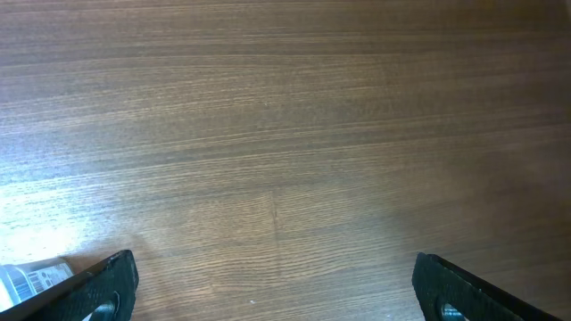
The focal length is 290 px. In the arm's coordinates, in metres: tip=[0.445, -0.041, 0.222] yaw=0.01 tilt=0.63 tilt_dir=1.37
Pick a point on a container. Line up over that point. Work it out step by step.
Container: pixel (27, 279)
Where the gripper would land: (252, 229)
Offset right in the picture ≈ -0.178 m
Offset up in the picture ≈ -0.036 m
Picture right, in the arm's axes = (cos(yaw), sin(yaw)) = (cos(0.01), sin(0.01)) = (1.000, 0.010)
Picture up, in the arm's axes = (-sin(yaw), cos(yaw)) = (-0.010, 1.000)
Move = offset right × picture right + offset up × picture up = -0.178 × (1.000, 0.010) + (-0.036) × (-0.010, 1.000) = (-0.178, -0.038) m
New position = tip + move = (0.445, -0.041) + (-0.178, -0.038) = (0.267, -0.079) m
Distance to move = √((-0.178)² + (-0.038)²) = 0.182 m
Lined up before the move (within 0.02 m)? 0.182 ≥ 0.02, so no
